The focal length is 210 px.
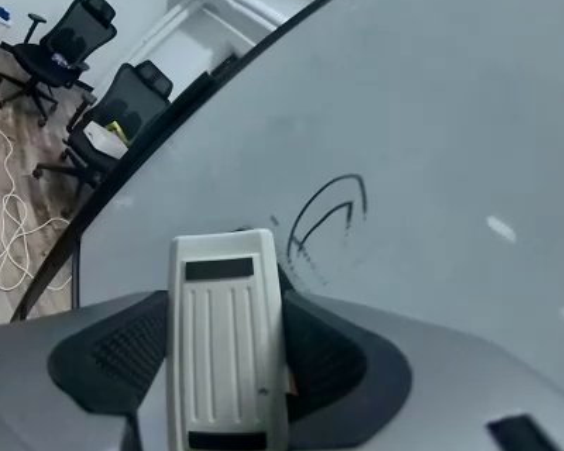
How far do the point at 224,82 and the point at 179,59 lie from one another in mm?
2586

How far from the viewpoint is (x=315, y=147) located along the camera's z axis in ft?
0.50

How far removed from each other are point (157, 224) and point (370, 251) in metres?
0.18

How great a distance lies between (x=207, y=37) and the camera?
1797mm

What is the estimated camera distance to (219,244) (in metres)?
0.10

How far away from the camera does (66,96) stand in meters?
1.30

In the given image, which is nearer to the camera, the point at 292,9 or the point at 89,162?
the point at 89,162

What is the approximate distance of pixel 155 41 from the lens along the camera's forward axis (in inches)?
64.85

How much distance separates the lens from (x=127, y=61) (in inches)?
64.71

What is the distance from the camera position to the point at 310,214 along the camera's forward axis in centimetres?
13.8

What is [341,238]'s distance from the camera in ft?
0.42

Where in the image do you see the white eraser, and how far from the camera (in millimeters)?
(222, 326), 85 millimeters

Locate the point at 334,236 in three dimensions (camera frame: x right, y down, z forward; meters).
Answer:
(0.031, 0.006, 0.129)

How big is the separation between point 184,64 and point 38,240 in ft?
7.59

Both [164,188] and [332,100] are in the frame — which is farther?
[164,188]

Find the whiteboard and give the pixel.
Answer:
(458,100)

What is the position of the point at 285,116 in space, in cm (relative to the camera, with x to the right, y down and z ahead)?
(0.6, -9.2, 17.0)

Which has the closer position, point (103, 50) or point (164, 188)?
point (164, 188)
